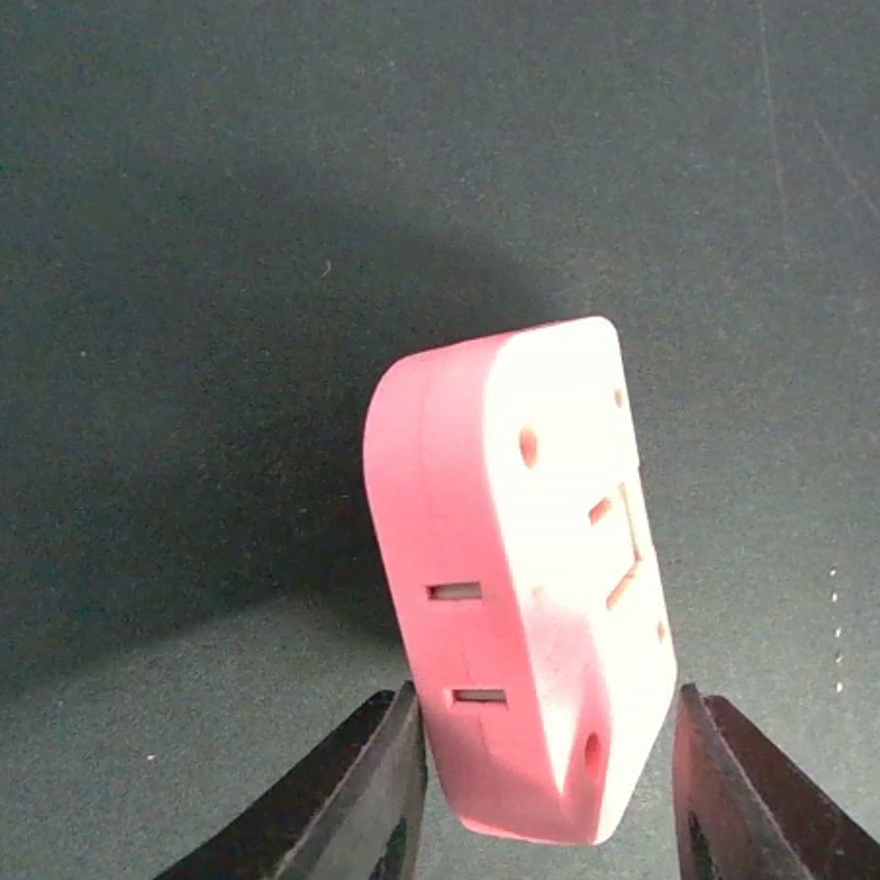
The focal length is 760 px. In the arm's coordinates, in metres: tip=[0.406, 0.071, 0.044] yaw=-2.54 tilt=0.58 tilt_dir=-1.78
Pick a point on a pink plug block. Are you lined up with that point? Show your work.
Pink plug block: pixel (498, 445)
Going straight down, the gripper lands at: (550, 735)
Error right in the image ≈ -0.011 m
Error up in the image ≈ 0.038 m
Image right, in the arm's axes = (cos(yaw), sin(yaw)) = (cos(-2.54), sin(-2.54)) = (-0.824, -0.566)
Image up, in the arm's axes = (-sin(yaw), cos(yaw)) = (0.566, -0.824)
Move = error right × image right + error up × image up = -0.011 × (-0.824, -0.566) + 0.038 × (0.566, -0.824) = (0.031, -0.025) m
Target = tip + move = (0.406, 0.071) + (0.031, -0.025) = (0.437, 0.046) m
Length of the move = √(0.031² + (-0.025)²) = 0.040 m
Lined up (within 0.02 m)? 0.040 ≥ 0.02, so no
